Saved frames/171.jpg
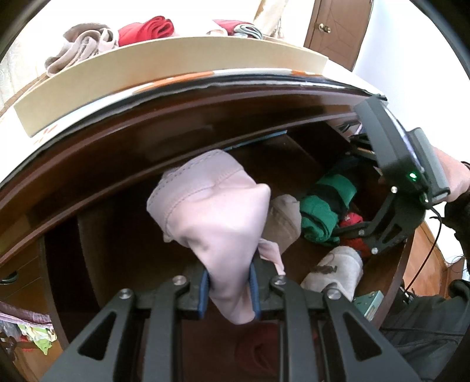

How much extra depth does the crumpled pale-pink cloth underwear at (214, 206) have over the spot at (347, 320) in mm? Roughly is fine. 43 mm
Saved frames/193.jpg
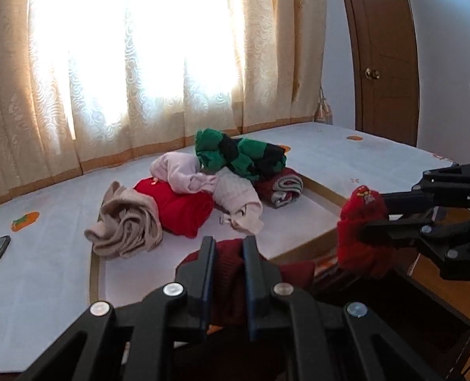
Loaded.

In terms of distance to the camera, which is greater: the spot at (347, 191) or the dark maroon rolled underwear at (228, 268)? The spot at (347, 191)
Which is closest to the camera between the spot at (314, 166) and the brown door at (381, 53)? The spot at (314, 166)
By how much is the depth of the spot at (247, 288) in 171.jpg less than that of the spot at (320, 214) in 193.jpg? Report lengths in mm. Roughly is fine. 183 mm
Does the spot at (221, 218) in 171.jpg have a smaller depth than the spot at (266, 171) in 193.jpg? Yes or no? Yes
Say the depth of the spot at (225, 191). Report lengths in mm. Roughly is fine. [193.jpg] 296 mm
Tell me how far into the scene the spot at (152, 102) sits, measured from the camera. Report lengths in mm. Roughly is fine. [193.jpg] 535 mm
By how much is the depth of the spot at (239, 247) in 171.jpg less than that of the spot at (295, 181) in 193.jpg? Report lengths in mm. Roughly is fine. 219 mm
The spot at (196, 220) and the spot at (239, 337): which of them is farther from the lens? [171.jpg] The spot at (239, 337)
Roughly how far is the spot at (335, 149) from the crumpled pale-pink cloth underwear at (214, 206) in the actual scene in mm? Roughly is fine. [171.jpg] 239 mm
